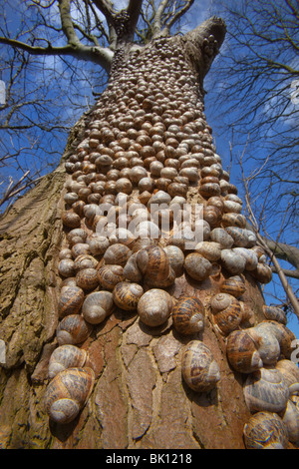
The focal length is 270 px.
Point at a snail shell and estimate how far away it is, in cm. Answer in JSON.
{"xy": [68, 393], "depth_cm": 14.1}
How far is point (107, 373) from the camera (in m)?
0.151
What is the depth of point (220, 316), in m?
0.165
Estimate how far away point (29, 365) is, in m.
0.168
